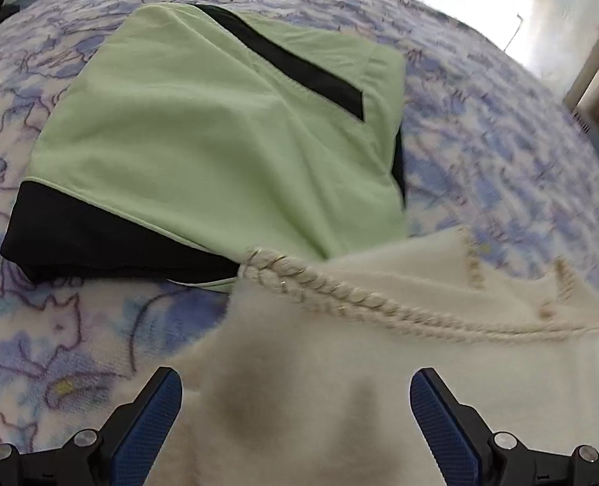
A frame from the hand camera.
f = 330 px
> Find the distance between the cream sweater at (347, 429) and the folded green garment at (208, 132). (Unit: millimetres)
189 mm.
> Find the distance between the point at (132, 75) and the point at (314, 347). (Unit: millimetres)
232 mm.
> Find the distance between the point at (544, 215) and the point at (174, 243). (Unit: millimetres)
429 mm.
